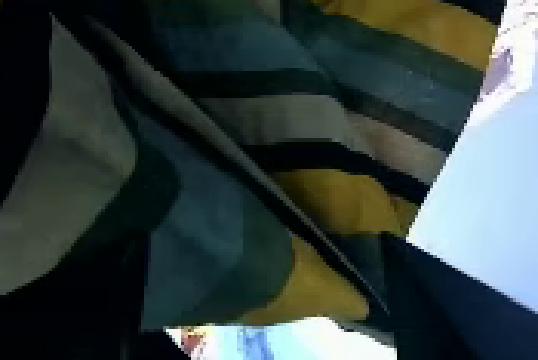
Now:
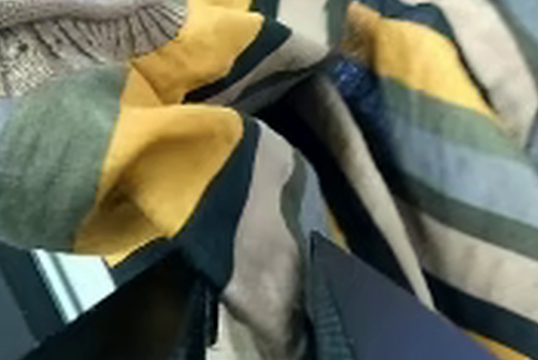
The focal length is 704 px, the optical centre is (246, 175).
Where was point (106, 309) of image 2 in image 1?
on the gripper
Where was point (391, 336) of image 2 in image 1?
on the gripper
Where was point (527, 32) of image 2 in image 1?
out of view
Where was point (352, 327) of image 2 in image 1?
on the gripper
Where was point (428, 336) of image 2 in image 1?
on the gripper
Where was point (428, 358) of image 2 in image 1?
on the gripper
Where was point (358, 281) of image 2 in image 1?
on the gripper
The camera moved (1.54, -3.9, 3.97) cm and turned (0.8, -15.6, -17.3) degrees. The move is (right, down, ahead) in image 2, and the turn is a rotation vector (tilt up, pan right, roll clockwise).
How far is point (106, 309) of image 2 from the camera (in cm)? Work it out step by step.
Same point in image 1: it moves with the camera, so can't triangulate
Depth ≈ 11.4 cm
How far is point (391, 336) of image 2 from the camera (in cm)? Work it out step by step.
Same point in image 1: it moves with the camera, so can't triangulate
Depth ≈ 10.8 cm
